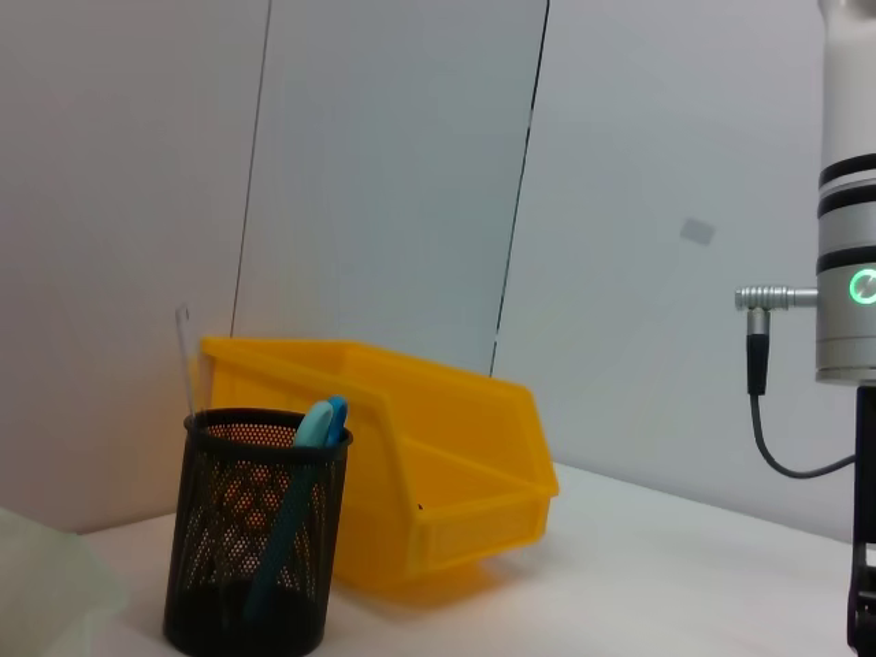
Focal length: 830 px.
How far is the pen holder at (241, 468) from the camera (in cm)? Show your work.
Actual size ≈ 7.6 cm
Opposite edges: (175, 527), (334, 544)
Size in pixels = √((334 − 175)² + (544 − 527)²) = 160 px
Distance from the camera = focal length × actual size ÷ size in pixels = 830 × 7.6 ÷ 160 = 39.4 cm
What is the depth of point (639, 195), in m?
0.857
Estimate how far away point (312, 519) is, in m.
0.395
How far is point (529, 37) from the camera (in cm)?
88.1
